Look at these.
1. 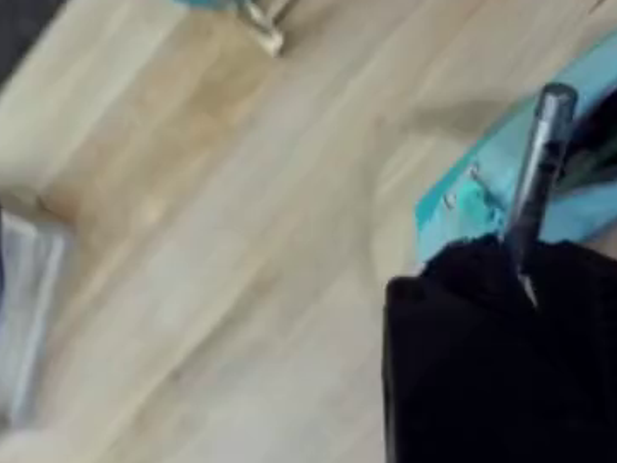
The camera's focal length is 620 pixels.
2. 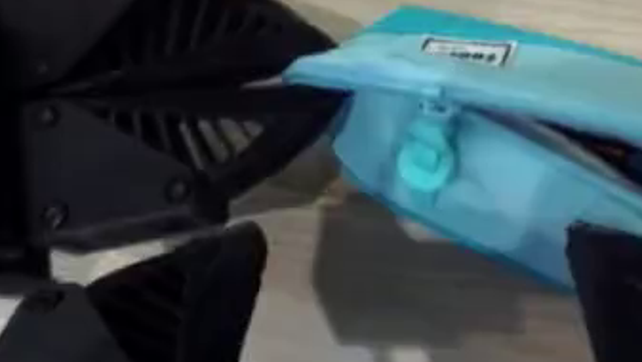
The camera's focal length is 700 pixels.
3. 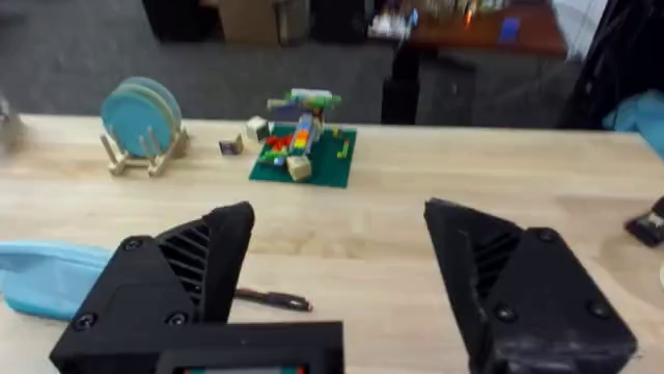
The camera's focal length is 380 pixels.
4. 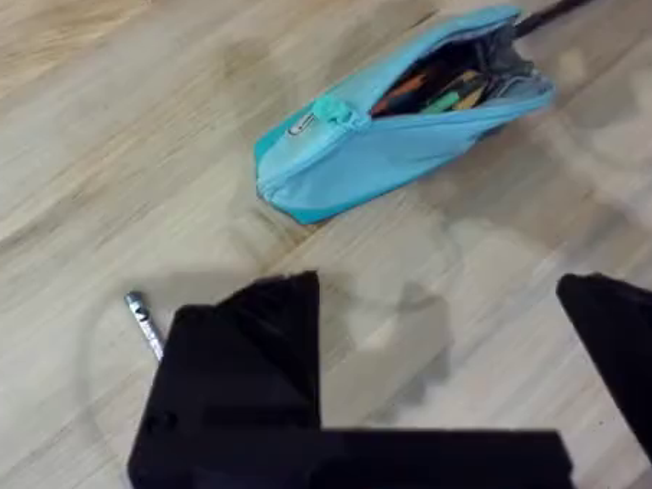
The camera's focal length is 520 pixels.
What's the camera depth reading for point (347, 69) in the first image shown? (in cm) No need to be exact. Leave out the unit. 45
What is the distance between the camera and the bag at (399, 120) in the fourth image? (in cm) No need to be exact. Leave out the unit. 34
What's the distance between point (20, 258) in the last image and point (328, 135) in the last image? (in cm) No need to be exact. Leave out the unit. 24
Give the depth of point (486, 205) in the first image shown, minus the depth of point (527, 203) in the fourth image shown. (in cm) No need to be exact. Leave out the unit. -12
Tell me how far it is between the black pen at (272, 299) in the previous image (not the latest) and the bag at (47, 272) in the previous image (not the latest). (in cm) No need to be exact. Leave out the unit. 24
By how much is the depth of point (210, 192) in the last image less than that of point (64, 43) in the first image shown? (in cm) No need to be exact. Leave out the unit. 12
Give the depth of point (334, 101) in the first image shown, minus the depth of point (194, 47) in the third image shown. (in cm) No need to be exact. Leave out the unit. -275
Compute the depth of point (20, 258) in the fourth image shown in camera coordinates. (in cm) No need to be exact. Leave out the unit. 38
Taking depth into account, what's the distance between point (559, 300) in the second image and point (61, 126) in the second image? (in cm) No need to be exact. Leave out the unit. 19
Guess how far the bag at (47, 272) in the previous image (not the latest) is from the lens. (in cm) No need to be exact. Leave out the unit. 41
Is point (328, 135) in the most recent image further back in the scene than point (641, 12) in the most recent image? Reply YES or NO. NO.
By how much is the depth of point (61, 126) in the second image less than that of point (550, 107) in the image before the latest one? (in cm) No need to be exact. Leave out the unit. 213
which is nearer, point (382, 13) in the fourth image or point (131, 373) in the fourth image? point (131, 373) in the fourth image
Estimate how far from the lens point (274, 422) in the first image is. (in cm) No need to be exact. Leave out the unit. 49
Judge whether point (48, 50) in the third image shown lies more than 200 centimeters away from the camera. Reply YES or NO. YES.
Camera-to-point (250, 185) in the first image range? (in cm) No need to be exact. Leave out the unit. 48
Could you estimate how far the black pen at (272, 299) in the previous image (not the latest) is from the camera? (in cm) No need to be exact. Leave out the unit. 45
